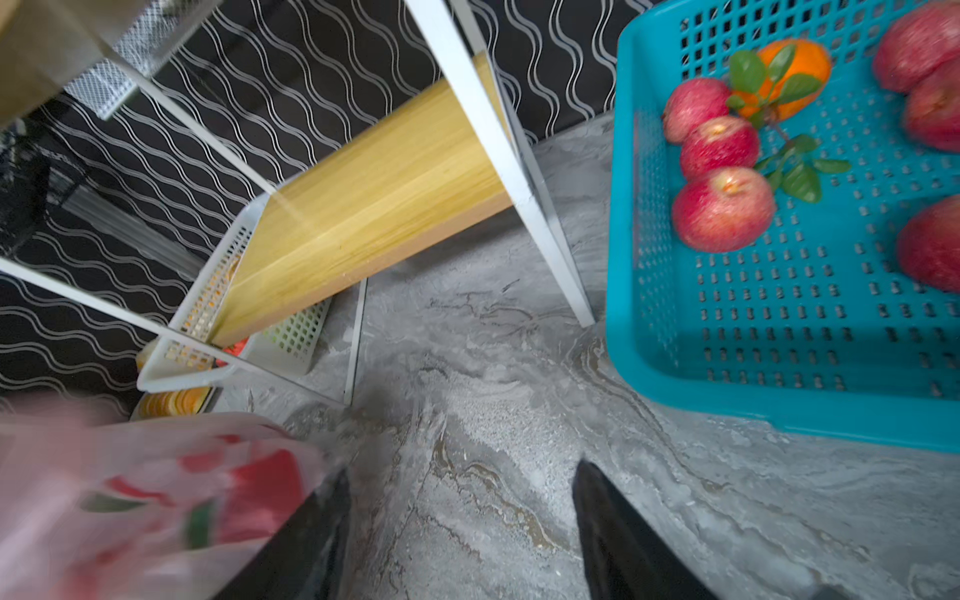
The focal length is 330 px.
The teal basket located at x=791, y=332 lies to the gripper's right.
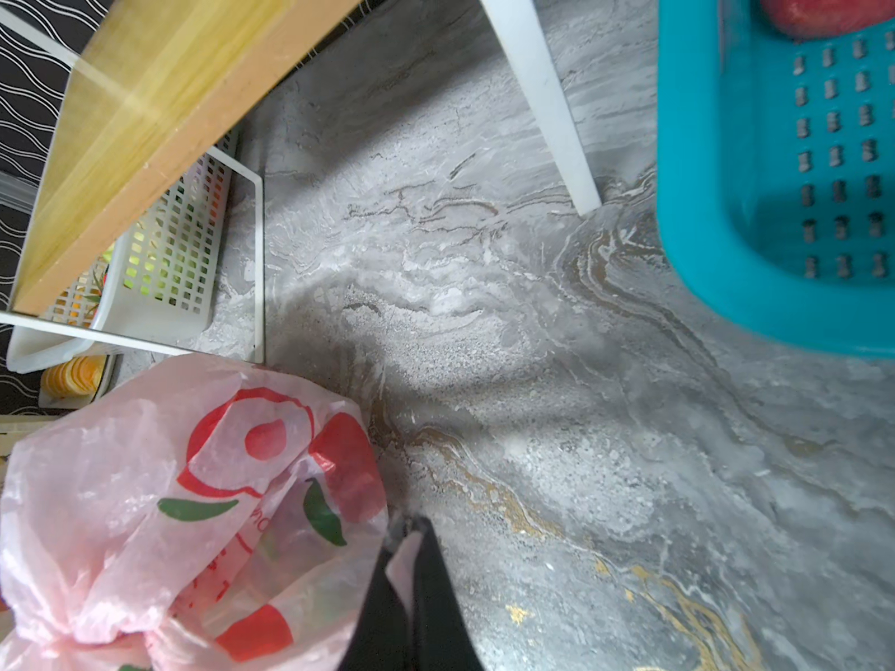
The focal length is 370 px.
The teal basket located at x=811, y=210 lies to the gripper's right.
